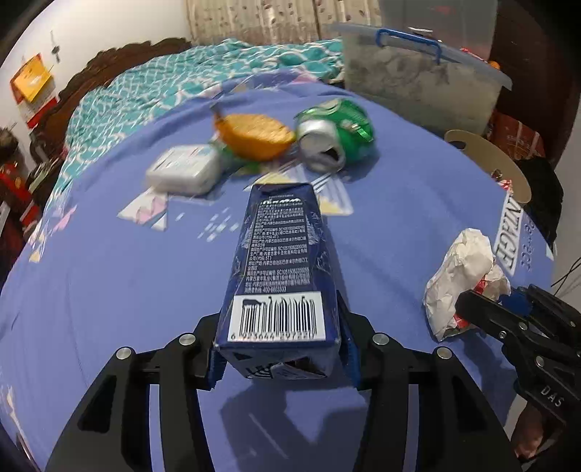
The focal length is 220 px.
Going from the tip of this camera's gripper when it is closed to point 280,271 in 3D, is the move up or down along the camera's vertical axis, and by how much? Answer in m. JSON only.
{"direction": "up", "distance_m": 0.024}

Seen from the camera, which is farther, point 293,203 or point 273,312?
point 293,203

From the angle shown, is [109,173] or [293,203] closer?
[293,203]

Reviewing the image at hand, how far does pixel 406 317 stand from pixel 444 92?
0.499m

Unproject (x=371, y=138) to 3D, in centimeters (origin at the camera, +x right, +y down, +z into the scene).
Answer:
(9.5, -11.7, 21.4)

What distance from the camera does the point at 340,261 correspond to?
16.5 cm

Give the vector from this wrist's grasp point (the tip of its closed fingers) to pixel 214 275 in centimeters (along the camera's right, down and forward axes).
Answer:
(-5.6, -1.0, 3.9)

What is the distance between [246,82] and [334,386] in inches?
23.18

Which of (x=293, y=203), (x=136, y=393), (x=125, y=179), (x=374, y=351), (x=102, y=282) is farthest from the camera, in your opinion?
(x=125, y=179)

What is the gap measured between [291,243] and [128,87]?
1947 millimetres

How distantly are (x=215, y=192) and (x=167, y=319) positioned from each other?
0.141 m

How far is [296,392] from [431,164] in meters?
0.283

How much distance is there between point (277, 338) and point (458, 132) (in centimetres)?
51.9

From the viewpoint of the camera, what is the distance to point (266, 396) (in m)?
0.116

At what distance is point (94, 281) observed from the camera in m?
0.176

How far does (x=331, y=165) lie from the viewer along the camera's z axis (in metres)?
0.223

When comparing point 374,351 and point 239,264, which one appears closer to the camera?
point 374,351

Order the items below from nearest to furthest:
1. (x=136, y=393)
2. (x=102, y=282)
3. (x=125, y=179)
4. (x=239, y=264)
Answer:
(x=136, y=393), (x=239, y=264), (x=102, y=282), (x=125, y=179)

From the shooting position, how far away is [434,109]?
1.177 feet

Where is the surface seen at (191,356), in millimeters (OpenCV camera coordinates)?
(-34, 41, 69)

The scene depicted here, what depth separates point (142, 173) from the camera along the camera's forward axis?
11.45 inches

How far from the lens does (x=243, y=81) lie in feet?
1.413

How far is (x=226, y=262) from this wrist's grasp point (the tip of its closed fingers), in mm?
69

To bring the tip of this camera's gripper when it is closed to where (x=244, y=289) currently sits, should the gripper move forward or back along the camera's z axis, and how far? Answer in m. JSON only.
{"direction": "back", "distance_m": 0.047}

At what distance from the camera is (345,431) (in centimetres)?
9.7

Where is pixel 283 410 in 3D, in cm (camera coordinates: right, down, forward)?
(-0.1, 10.2, 11.0)

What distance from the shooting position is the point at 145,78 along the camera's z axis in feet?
3.711
